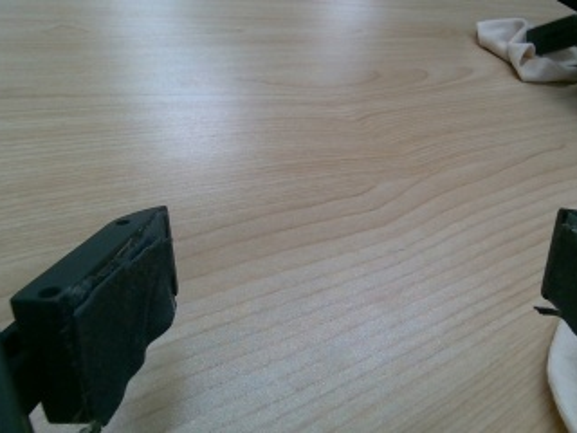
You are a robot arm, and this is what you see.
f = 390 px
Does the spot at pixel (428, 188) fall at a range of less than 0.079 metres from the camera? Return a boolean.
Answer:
false
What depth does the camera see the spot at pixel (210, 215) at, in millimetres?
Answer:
The depth is 148 millimetres.
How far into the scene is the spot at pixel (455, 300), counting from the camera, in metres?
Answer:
I'd say 0.142 metres.
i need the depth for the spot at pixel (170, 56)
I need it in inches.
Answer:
The depth is 8.6 inches.
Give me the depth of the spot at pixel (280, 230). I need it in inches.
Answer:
The camera is 5.9 inches from the spot at pixel (280, 230).
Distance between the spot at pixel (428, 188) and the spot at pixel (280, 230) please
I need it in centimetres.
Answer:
The distance is about 8.1 centimetres.
